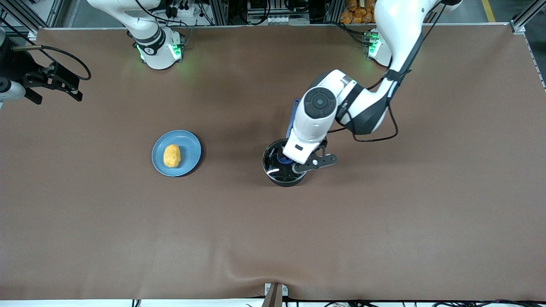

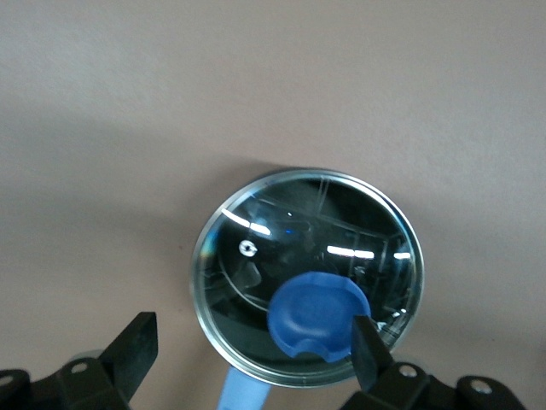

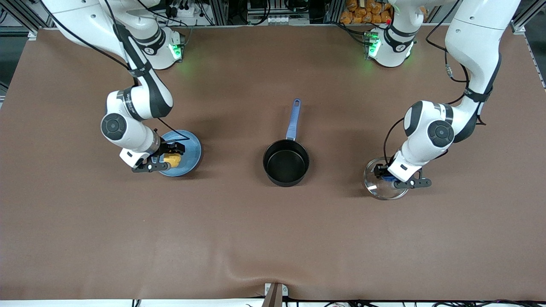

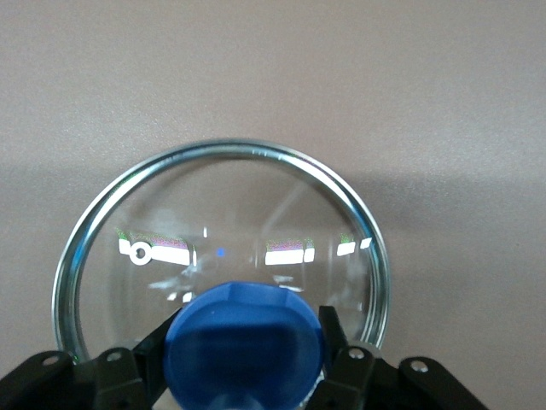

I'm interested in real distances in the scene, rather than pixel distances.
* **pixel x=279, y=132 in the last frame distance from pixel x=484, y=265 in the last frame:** 14.7 cm
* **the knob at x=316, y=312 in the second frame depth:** 19.4 cm
